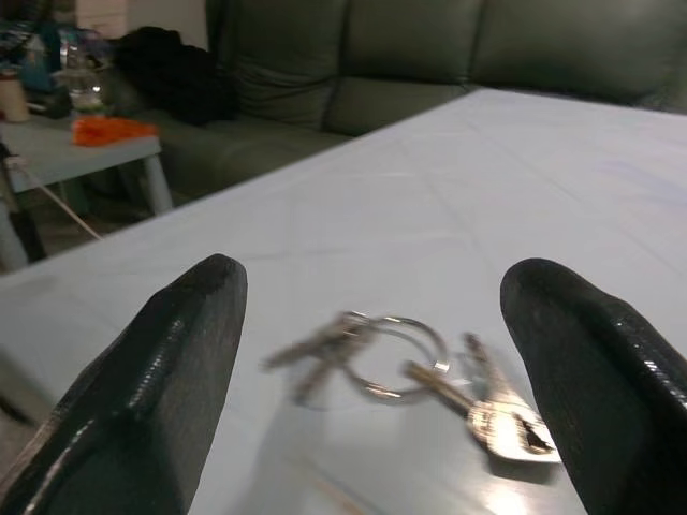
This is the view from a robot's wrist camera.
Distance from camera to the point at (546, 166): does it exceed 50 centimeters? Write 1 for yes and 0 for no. 0
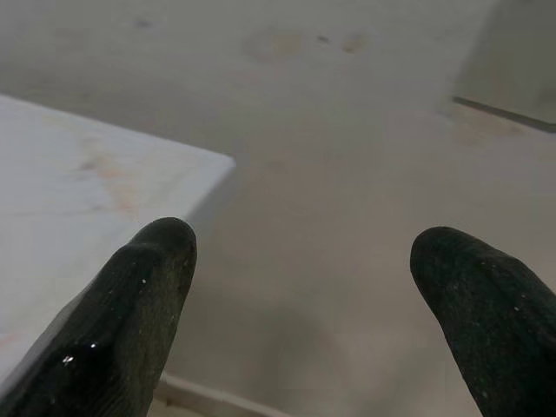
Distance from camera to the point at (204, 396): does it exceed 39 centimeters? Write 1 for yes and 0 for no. 1
